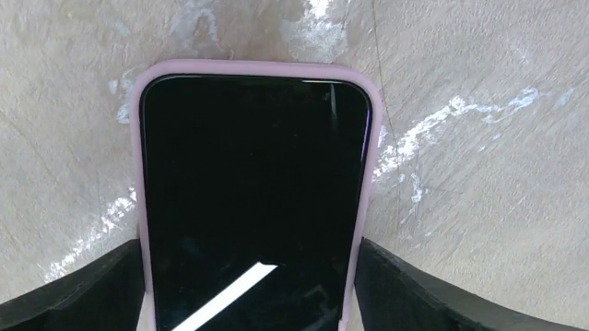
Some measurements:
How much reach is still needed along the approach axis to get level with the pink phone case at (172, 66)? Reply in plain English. The fingertips would come level with the pink phone case at (172, 66) after a forward move of 2.8 cm.
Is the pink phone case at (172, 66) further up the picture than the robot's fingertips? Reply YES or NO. YES.
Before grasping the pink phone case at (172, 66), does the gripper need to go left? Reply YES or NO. YES
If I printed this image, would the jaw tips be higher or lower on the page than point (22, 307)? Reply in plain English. In the image, the jaw tips appear higher than point (22, 307).
